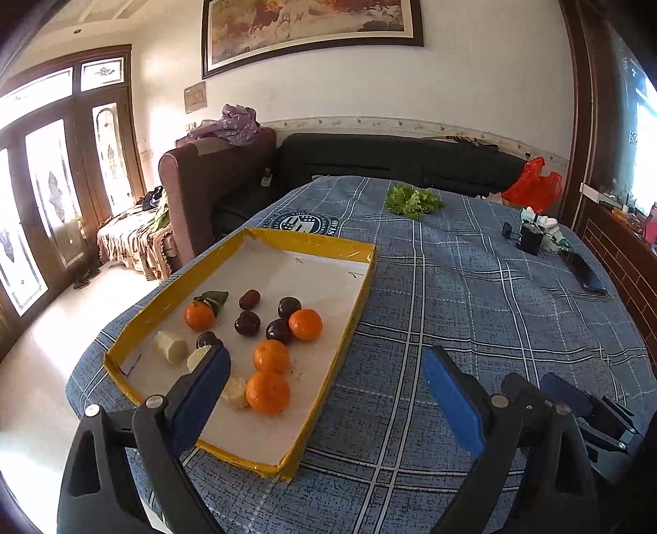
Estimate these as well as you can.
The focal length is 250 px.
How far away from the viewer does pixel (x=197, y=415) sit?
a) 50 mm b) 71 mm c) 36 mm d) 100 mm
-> b) 71 mm
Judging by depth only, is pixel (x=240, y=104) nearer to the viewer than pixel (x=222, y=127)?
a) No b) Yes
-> a) No
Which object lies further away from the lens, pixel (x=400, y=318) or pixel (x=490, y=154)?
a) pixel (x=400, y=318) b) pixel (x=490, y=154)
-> b) pixel (x=490, y=154)
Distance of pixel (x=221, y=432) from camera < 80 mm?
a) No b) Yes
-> a) No
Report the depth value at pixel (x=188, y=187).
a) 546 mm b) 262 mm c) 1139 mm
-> c) 1139 mm
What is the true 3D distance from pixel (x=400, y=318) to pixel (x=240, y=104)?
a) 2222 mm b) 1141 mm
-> a) 2222 mm
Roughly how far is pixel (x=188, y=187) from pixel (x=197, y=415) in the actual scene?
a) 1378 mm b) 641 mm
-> a) 1378 mm
